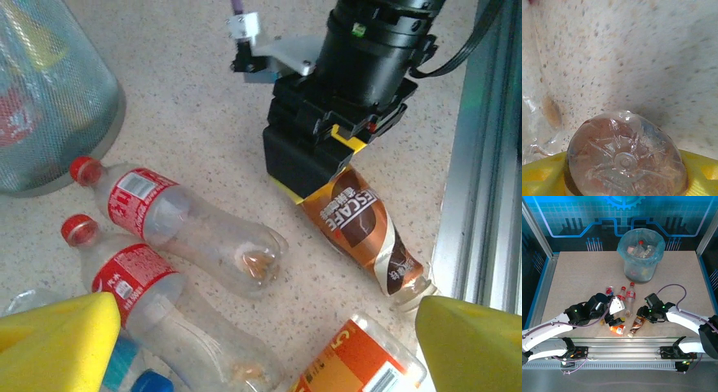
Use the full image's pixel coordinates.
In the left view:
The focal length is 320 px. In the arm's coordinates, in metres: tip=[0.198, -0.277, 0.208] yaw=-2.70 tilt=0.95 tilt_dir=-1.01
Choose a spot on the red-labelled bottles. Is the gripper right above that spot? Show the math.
Red-labelled bottles: at (162, 212)
Going straight down, the gripper lands at: (303, 341)
Gap right in the picture ~ -0.112 m
Gap up in the picture ~ 0.100 m
Picture right, in the arm's axes = (cos(yaw), sin(yaw)) = (cos(-2.70), sin(-2.70)) = (-0.904, -0.427)
Picture up, in the arm's axes = (-sin(yaw), cos(yaw)) = (0.427, -0.904)
Move = gap right * picture right + gap up * picture up = -0.112 * (-0.904, -0.427) + 0.100 * (0.427, -0.904) = (0.144, -0.043) m
New position = tip + move = (0.198, -0.277) + (0.144, -0.043) = (0.342, -0.320) m
Length of the move = sqrt(0.144**2 + (-0.043)**2) = 0.150 m
Lined up (within 0.02 m)? 0.150 >= 0.02, so no
